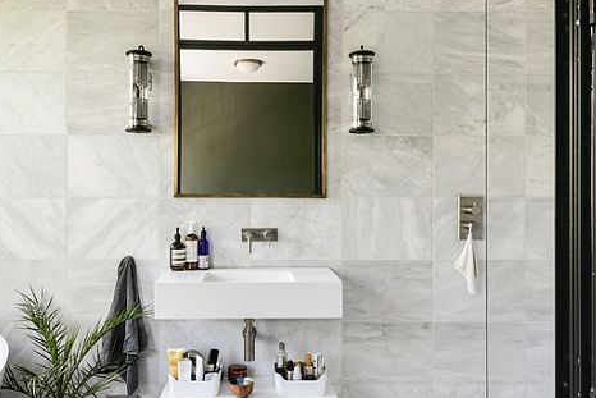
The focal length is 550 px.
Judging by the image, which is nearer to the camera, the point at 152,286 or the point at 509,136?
the point at 509,136

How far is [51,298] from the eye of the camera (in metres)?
2.28

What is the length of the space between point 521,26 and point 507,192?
0.46m

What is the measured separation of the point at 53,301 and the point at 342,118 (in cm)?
151

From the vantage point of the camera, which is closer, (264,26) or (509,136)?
(509,136)

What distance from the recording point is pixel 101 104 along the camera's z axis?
7.64ft

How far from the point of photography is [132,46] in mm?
2353

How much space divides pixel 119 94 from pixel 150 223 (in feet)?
1.92

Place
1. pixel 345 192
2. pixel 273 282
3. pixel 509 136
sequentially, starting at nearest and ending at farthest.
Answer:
pixel 509 136
pixel 273 282
pixel 345 192

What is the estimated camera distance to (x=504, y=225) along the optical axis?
1.74 meters

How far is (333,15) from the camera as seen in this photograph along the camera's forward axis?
8.22 feet

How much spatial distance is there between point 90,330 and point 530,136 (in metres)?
1.85

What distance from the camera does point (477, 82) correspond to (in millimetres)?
2582

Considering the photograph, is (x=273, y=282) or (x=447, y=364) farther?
(x=447, y=364)

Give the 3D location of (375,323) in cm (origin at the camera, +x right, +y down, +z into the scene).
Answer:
(32, 55, 252)

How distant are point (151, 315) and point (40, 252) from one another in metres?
0.57

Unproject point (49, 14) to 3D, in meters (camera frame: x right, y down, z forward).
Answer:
(-1.09, -0.81, 2.28)

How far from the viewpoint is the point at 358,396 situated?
8.23 feet

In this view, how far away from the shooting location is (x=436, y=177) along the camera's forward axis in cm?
256

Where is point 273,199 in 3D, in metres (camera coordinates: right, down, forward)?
(-0.12, 0.00, 2.44)

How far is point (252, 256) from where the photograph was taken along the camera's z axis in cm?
242

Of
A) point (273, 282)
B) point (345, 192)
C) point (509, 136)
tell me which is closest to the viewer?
point (509, 136)

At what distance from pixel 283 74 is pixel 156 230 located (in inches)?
34.7
